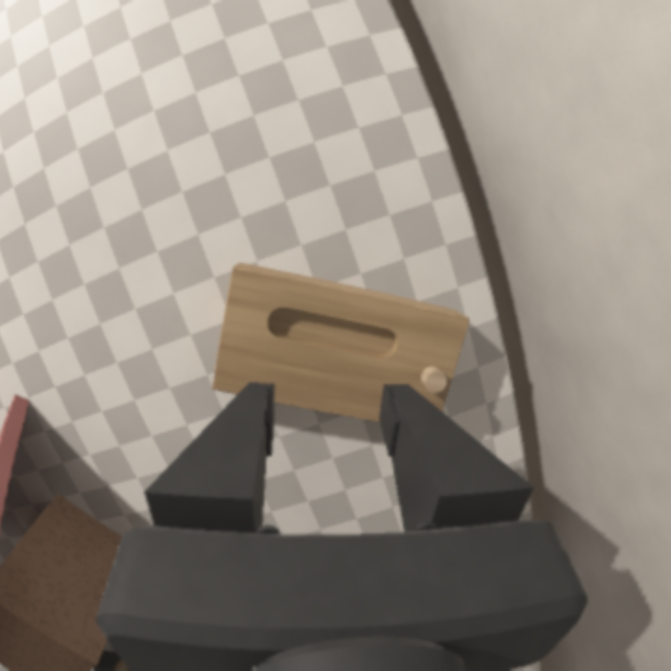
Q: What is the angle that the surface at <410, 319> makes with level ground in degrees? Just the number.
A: 0
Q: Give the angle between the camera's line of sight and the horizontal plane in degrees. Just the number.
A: 75
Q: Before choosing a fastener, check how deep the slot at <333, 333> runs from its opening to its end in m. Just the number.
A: 0.006
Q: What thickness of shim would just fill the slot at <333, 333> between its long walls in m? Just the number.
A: 0.013
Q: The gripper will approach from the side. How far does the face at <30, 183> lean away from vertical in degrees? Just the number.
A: 90
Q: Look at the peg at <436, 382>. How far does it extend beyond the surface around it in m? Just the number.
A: 0.007
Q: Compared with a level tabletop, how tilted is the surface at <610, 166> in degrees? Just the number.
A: 90
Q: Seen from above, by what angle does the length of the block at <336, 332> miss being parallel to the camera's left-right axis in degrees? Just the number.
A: 13
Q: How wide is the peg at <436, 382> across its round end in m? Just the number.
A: 0.009
